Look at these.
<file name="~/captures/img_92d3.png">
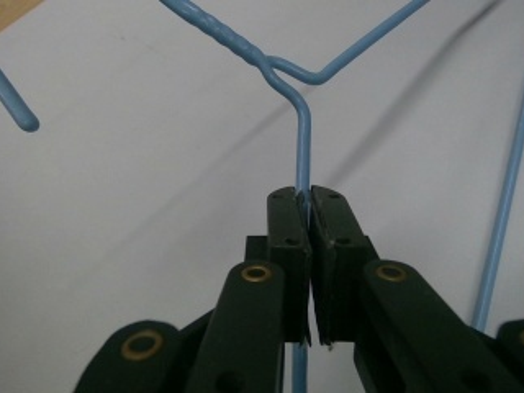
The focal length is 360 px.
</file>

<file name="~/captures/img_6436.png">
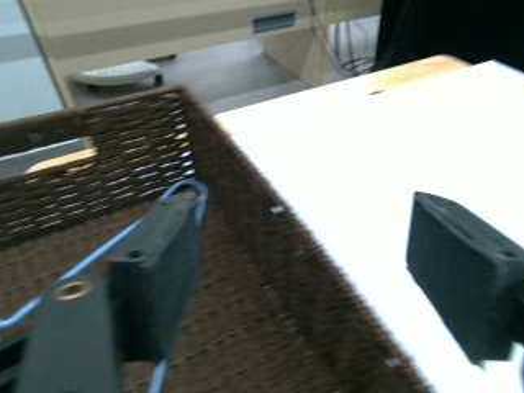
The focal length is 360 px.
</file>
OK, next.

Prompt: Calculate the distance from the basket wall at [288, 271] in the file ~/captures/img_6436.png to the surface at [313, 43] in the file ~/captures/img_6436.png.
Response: approx 1711 millimetres

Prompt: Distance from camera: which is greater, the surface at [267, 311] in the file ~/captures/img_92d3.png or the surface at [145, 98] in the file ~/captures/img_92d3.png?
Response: the surface at [145, 98] in the file ~/captures/img_92d3.png

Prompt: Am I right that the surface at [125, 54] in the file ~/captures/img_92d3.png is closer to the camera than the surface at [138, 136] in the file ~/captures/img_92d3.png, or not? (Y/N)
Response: N

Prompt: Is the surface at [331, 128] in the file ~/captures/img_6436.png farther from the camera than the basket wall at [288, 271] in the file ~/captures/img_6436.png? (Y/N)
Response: Y

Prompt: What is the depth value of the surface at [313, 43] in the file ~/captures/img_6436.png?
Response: About 1732 millimetres from the camera.

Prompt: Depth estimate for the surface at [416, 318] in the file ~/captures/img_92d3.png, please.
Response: 54 millimetres, roughly.

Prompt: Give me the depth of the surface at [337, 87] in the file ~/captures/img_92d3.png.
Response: Its depth is about 191 millimetres.

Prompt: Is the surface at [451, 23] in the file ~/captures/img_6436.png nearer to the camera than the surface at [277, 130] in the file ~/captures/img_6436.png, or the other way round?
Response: The surface at [277, 130] in the file ~/captures/img_6436.png.

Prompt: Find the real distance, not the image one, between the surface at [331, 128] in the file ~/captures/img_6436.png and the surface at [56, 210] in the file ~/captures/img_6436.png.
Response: ~347 millimetres

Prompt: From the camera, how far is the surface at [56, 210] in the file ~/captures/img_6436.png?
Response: I'd estimate 338 millimetres.

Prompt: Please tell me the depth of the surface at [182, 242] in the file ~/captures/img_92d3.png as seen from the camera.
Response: Approximately 175 millimetres.

